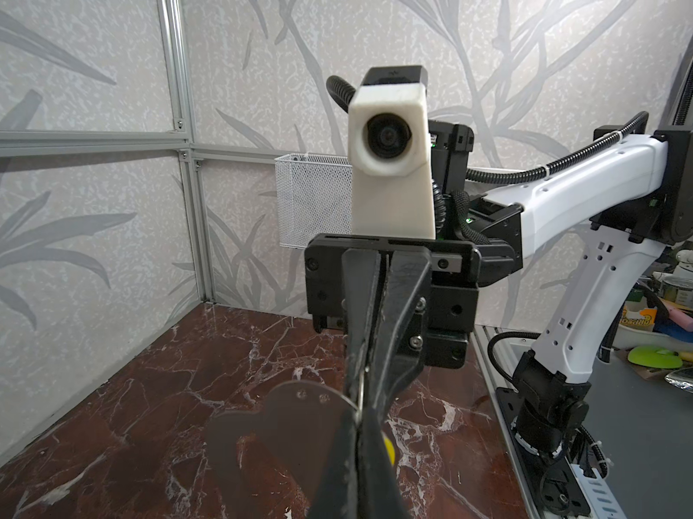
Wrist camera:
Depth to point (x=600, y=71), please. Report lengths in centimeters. It's 54.1 centimeters away.
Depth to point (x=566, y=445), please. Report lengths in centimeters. It's 43.2 centimeters away.
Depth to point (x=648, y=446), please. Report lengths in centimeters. It's 46.6 centimeters away.
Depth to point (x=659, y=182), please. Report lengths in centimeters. It's 28.7 centimeters away.
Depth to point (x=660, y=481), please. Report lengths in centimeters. It's 41.5 centimeters away.
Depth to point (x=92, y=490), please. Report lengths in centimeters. It's 39.1 centimeters away.
